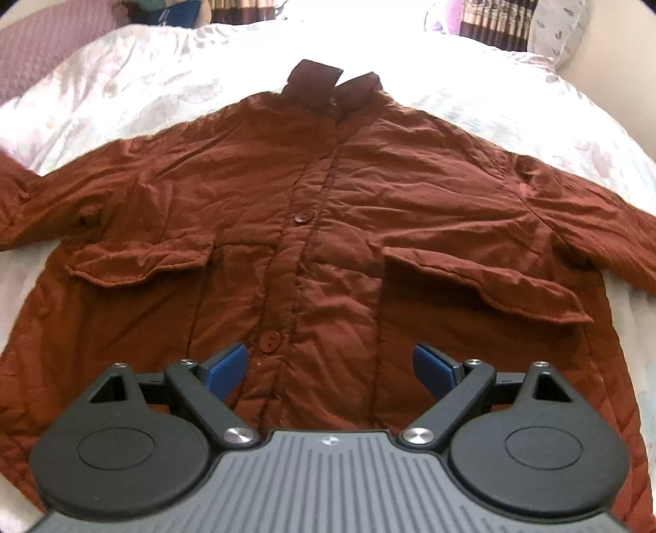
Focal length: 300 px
Let me know how far beyond the spot at pixel [531, 239] the spot at pixel [384, 135] sits along the viewing direction.
1: 174 millimetres
2: 293 millimetres
3: 104 millimetres
4: 62 millimetres
3

Tell me the distance from the viewpoint to the spot at pixel [454, 87].
1: 853 millimetres
2: 549 millimetres
2

Please tell me the depth of the spot at pixel [159, 389] as seen from the camera.
1: 232 millimetres
2: 135 millimetres
3: 79 millimetres
4: 397 millimetres
3

